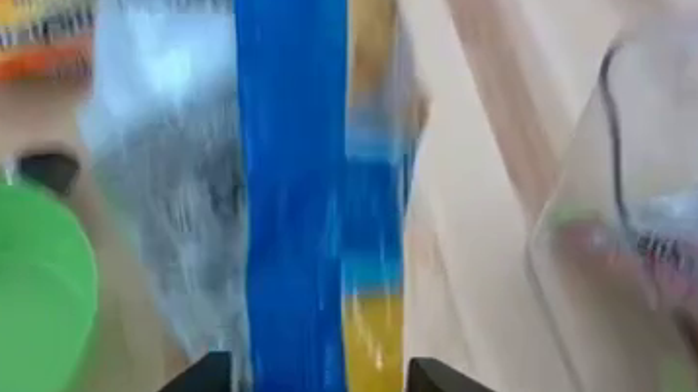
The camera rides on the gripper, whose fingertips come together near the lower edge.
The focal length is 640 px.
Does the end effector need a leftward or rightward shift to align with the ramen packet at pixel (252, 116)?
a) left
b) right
a)
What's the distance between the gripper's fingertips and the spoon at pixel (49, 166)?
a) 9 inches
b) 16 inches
a)
